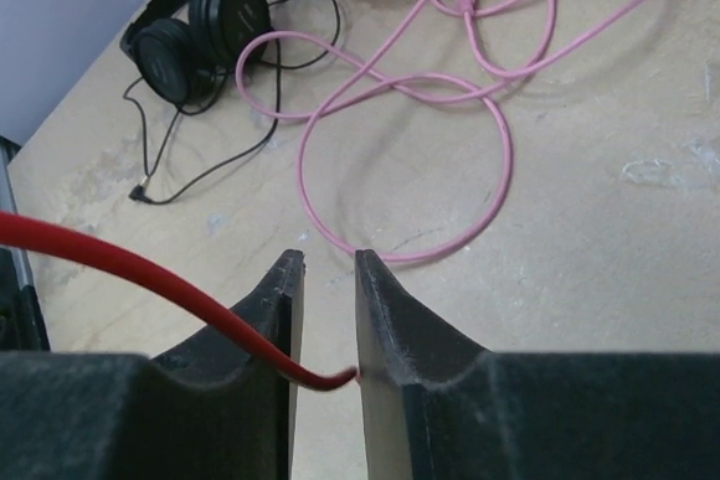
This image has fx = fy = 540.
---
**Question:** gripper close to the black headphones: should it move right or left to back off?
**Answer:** right

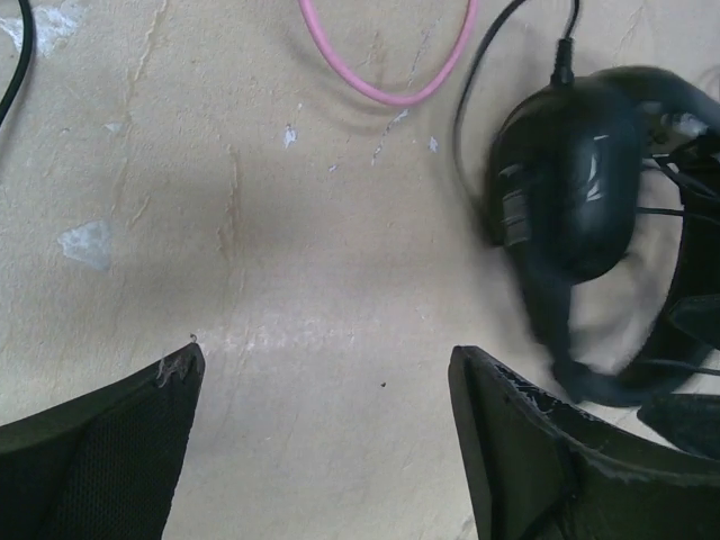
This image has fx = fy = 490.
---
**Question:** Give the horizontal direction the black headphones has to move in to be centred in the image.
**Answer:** left

